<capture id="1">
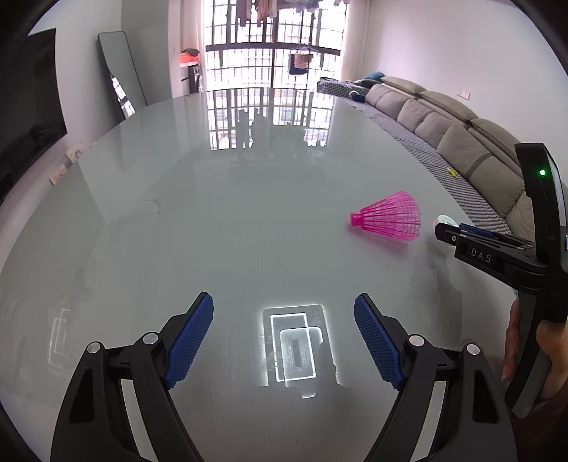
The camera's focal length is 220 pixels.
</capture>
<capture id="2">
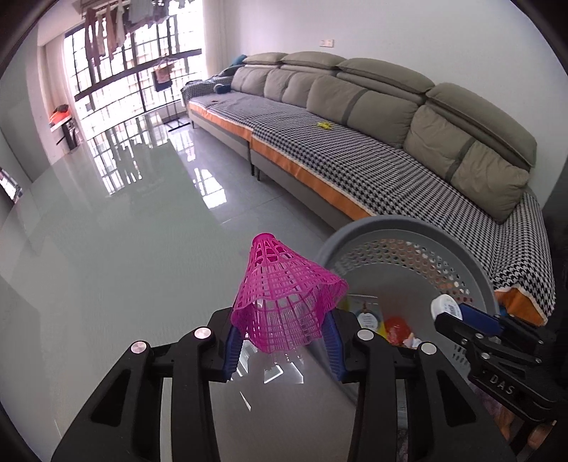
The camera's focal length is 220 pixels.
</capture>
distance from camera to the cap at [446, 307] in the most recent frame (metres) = 0.152
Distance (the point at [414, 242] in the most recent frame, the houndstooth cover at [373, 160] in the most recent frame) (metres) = 0.764
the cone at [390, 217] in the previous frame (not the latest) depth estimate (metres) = 0.209
